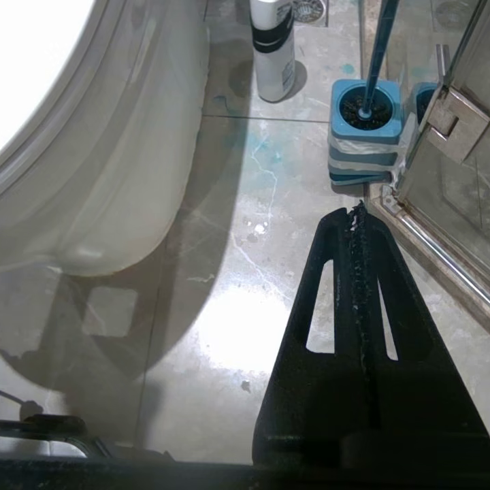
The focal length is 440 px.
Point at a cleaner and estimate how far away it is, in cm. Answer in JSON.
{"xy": [268, 35], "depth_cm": 69.5}
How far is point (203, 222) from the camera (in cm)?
76.0
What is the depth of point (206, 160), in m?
0.798
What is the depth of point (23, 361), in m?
0.679
